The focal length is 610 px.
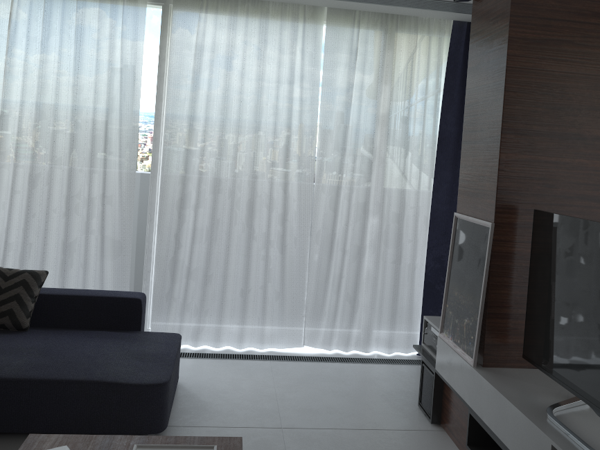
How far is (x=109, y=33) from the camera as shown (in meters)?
4.26

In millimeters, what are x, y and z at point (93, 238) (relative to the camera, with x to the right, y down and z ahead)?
(-1488, 94, 4477)

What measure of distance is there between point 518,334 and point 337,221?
1799mm

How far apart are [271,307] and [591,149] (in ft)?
8.33

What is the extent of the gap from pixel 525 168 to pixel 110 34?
297 cm

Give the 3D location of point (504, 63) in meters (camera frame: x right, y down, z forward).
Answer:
(0.99, -0.78, 2.88)

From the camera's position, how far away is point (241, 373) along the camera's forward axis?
4.15m

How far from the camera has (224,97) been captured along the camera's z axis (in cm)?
434

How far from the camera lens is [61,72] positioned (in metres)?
4.28

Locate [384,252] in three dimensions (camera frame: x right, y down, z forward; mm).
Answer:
(646, 205, 4689)

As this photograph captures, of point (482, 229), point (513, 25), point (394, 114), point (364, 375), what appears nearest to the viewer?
point (513, 25)

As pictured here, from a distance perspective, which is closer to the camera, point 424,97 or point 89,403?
point 89,403

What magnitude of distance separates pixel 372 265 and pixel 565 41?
227 cm

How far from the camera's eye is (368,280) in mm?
4680

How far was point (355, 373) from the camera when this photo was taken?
14.1 ft

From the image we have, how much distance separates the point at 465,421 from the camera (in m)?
3.22

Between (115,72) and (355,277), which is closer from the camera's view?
(115,72)

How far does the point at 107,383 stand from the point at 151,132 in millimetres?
2038

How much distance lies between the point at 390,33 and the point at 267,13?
936 millimetres

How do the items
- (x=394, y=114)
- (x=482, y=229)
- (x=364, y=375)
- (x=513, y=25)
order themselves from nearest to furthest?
(x=513, y=25)
(x=482, y=229)
(x=364, y=375)
(x=394, y=114)

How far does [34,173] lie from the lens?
14.2 ft

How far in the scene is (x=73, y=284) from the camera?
14.8ft

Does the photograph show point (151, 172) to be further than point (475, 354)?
Yes
